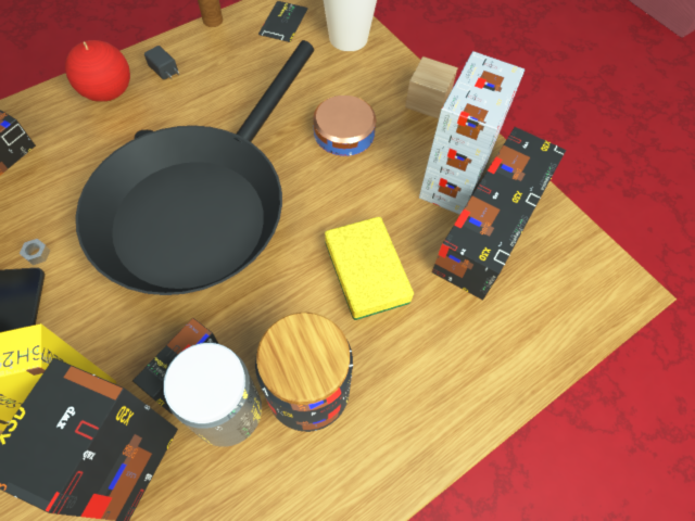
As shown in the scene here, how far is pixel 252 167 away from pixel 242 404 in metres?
0.331

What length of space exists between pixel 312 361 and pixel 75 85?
52.7cm

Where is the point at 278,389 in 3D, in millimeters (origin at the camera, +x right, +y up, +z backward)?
(-58, -109, -453)

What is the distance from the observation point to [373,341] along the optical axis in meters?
0.605

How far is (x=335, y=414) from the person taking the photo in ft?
1.724

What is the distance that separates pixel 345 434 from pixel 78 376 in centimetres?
26.8

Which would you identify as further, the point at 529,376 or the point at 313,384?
the point at 529,376

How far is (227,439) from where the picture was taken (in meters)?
0.510

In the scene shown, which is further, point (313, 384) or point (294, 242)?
point (294, 242)

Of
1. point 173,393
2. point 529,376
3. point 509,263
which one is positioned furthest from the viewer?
point 509,263

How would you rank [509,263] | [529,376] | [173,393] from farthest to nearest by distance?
[509,263], [529,376], [173,393]

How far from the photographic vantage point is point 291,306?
0.622 meters

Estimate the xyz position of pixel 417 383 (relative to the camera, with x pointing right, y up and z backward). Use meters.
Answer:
(0.077, -0.135, -0.584)

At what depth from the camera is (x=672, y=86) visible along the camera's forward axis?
1.753 m

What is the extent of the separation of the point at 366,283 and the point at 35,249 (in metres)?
0.403

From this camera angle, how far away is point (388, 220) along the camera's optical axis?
0.682 m

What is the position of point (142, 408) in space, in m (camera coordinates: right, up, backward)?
(-0.174, -0.126, -0.453)

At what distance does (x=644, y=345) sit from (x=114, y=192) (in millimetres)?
1255

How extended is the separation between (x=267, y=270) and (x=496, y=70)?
1.134 feet

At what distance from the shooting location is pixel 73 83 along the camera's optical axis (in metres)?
0.714

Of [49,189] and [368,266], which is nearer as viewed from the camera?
[368,266]

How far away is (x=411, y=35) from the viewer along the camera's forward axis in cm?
183.2

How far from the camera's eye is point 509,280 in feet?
2.121
